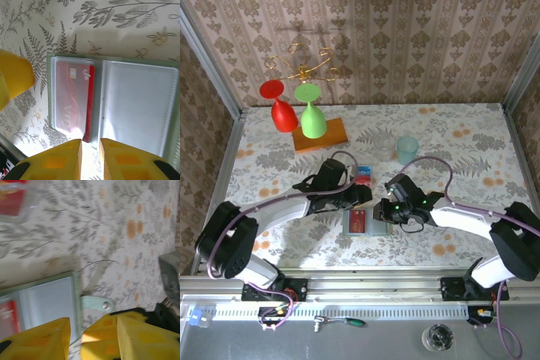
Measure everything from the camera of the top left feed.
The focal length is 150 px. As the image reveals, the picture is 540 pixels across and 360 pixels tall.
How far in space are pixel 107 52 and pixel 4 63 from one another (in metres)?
0.09

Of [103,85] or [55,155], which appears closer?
[55,155]

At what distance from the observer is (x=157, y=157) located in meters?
0.07

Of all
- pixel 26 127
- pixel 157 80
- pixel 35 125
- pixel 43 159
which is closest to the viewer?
pixel 43 159

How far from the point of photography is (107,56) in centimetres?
14.0

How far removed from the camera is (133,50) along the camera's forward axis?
0.12 metres

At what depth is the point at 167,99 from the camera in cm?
10.8

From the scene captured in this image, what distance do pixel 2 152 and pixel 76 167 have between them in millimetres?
360

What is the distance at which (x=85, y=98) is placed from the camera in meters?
0.15

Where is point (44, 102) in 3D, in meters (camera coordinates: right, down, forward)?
(-0.068, 0.018, 0.218)

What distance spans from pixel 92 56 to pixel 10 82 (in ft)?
0.30

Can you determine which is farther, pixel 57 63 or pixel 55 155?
pixel 57 63

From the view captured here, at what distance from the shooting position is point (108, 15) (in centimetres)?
13.3

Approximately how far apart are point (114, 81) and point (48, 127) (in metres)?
0.14

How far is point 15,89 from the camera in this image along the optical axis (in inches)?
3.16

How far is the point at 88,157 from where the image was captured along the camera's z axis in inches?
7.13

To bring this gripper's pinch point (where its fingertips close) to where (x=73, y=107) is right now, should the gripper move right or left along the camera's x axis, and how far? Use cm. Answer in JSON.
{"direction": "left", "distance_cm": 2.0}

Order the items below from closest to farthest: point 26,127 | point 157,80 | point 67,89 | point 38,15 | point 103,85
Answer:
point 157,80
point 103,85
point 67,89
point 38,15
point 26,127

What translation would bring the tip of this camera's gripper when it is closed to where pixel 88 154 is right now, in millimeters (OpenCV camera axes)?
(-3, 44, 86)

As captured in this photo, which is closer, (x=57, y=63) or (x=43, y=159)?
(x=43, y=159)

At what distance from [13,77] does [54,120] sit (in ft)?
0.42

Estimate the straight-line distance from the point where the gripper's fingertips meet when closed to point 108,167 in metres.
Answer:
0.03

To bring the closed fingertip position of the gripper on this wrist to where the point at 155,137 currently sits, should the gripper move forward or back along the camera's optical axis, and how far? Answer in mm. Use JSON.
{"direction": "forward", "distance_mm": 24}

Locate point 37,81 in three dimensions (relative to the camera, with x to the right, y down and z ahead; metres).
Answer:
(-0.079, -0.013, 0.220)

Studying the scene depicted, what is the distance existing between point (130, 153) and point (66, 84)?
0.370ft

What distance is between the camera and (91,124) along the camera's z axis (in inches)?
6.16

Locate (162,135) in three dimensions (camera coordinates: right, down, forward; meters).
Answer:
(0.057, 0.036, 0.114)
